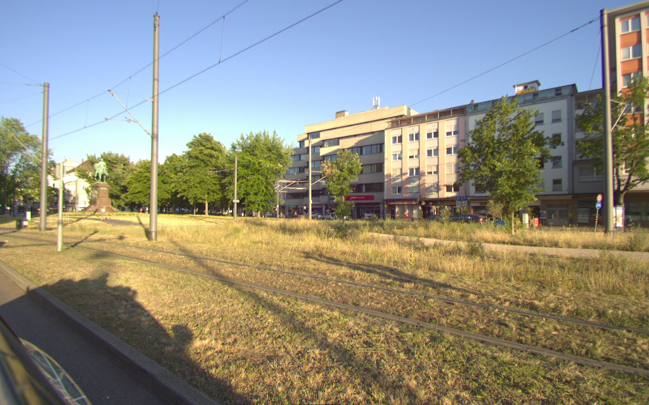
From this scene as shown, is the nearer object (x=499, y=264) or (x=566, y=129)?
(x=499, y=264)

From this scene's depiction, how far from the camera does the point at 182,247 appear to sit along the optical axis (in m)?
14.4

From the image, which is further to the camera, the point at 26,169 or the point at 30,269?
the point at 26,169

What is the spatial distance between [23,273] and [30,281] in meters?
1.29

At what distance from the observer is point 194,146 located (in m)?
65.8

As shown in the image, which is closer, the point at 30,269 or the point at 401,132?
the point at 30,269

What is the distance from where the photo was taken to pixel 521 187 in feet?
54.2

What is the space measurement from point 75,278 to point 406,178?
55453mm

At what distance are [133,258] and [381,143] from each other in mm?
61721

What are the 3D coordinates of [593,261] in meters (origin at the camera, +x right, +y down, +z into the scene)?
(8.02, 1.72, 9.86)

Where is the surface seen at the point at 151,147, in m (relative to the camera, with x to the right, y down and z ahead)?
(-8.49, -2.64, 17.02)

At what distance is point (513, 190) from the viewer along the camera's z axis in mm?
16738

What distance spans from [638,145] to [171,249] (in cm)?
3691

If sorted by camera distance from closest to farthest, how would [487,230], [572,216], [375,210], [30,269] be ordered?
1. [30,269]
2. [487,230]
3. [572,216]
4. [375,210]

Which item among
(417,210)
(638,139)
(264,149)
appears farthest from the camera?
(264,149)

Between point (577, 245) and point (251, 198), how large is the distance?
52412 mm

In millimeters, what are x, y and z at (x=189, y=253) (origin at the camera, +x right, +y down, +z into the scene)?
(-4851, 1884, 12557)

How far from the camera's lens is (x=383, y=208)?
74360 mm

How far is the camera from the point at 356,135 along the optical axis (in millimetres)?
78009

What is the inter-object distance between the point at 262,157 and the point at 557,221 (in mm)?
45993

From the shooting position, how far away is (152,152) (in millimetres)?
16987

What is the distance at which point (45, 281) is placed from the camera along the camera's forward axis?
6.60m

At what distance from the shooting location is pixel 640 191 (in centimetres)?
3636
